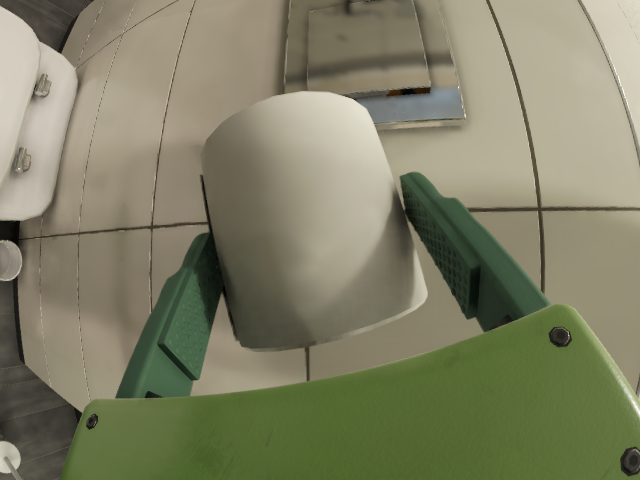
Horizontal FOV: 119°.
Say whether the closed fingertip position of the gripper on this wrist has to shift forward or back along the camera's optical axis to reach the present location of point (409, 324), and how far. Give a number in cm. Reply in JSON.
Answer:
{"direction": "forward", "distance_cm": 8.7}

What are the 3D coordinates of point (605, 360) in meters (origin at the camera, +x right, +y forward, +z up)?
(0.044, 0.030, -0.019)

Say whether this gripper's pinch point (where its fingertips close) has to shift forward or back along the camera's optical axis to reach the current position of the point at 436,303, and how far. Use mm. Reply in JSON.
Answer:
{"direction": "forward", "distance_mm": 82}

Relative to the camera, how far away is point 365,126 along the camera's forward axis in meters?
0.128

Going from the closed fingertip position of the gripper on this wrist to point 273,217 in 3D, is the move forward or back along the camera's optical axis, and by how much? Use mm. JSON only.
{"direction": "back", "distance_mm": 40}

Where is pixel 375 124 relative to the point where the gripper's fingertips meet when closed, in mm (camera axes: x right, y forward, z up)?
(52, 97, 88)

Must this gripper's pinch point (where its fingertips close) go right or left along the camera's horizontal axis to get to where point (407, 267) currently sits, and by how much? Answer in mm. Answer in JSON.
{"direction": "right", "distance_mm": 40}

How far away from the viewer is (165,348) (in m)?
0.085

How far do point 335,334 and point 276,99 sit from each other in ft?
0.296

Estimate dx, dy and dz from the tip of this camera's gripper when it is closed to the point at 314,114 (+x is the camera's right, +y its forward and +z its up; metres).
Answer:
(0.003, -0.034, 0.039)

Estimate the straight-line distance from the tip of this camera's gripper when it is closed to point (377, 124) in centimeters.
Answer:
14.1

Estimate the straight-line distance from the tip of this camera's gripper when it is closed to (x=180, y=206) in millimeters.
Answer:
228

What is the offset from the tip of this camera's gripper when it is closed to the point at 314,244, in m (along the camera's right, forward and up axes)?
(0.004, -0.043, -0.011)

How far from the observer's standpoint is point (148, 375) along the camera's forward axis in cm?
7.5

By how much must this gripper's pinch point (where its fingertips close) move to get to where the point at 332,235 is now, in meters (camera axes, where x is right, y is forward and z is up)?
(0.010, -0.042, -0.008)

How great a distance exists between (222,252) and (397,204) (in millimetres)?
77

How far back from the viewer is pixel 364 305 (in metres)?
0.101

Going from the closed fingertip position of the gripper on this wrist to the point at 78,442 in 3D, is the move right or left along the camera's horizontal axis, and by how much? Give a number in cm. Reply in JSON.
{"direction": "left", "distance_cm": 4.8}

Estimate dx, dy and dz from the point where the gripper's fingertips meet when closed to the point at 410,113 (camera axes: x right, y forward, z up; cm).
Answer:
(8.1, 8.7, 9.6)
